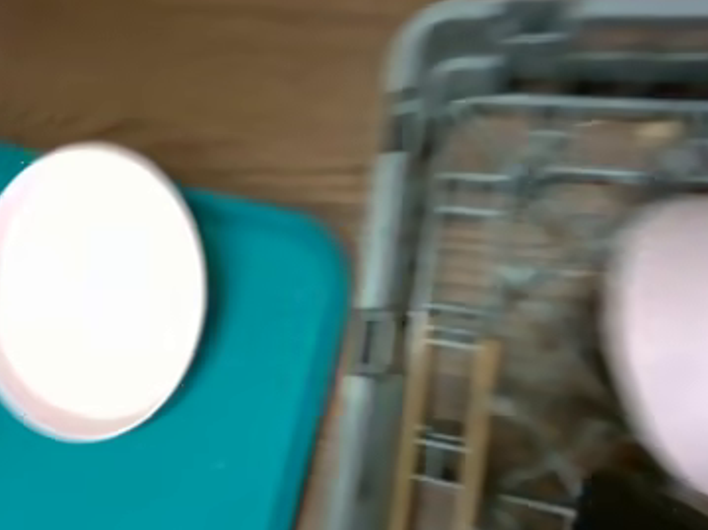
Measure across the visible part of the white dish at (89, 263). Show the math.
Real size ~ 19.1 cm
Edges: (87, 144), (87, 440)
Size in pixels = 440 - 144 = 296 px
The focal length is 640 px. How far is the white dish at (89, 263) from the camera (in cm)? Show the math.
Depth = focal length * real size / size in pixels = 640 * 19.1 / 296 = 41.3 cm
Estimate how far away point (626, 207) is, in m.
0.32
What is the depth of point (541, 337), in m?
0.33
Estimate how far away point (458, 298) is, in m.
0.34
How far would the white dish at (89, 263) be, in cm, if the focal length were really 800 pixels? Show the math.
Depth = focal length * real size / size in pixels = 800 * 19.1 / 296 = 51.6 cm
